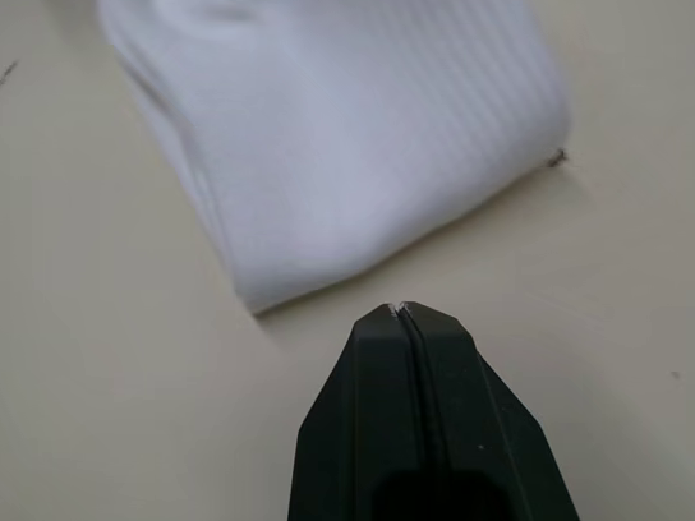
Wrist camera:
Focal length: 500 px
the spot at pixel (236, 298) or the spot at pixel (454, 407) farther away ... the spot at pixel (236, 298)
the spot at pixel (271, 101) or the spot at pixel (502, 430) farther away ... the spot at pixel (271, 101)
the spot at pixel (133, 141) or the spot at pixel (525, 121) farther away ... the spot at pixel (133, 141)
